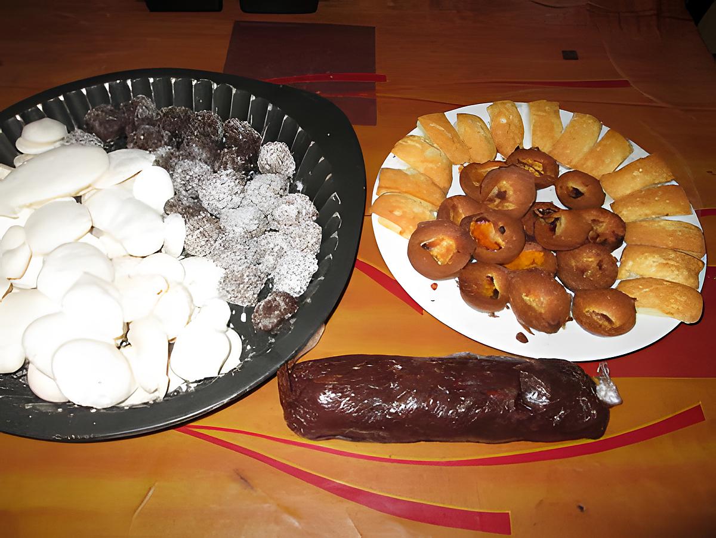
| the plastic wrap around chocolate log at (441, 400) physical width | 6.1 cm. |
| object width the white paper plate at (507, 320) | 24.1 cm. |
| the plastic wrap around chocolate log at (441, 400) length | 24.2 cm. |
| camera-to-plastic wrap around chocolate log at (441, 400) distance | 46.5 cm. |
